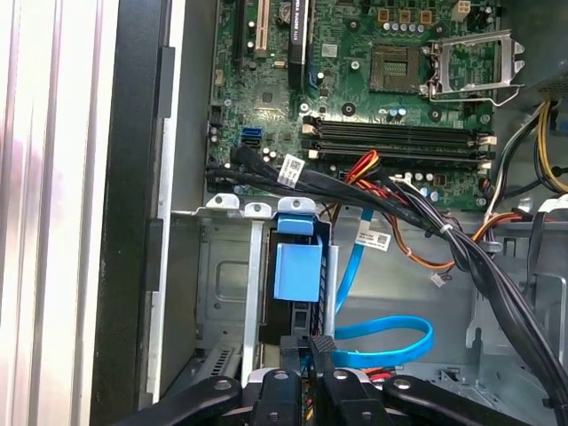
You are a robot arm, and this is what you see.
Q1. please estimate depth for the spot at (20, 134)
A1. 32.9 centimeters or so.

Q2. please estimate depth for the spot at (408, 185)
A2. 26.6 centimeters or so.

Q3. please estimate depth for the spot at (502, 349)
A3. 25.7 centimeters or so.

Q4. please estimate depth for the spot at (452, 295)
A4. 31.8 centimeters or so.

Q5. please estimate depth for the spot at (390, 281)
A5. 32.0 centimeters or so.

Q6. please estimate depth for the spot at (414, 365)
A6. 31.7 centimeters or so.

